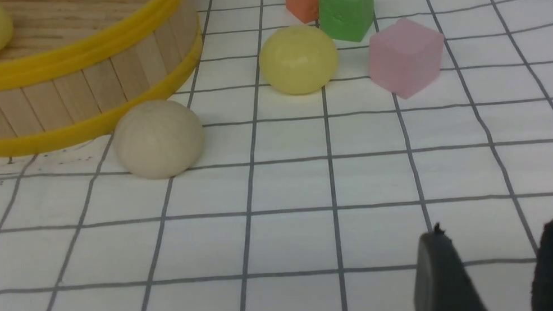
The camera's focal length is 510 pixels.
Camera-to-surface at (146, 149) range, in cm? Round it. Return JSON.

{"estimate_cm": 30}

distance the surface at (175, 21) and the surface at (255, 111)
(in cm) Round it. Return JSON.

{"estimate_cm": 9}

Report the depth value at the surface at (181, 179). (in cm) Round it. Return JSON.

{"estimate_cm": 31}

